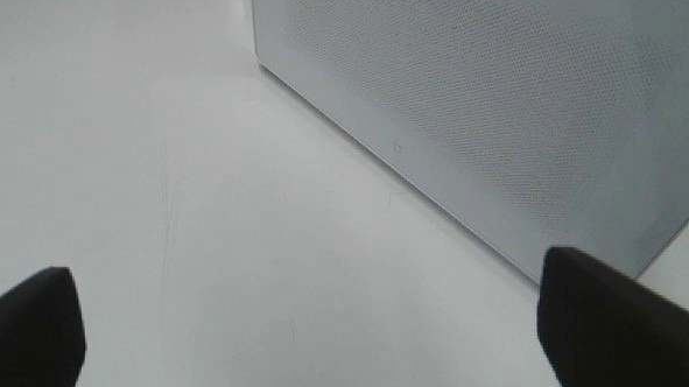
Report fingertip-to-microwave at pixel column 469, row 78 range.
Approx. 25cm
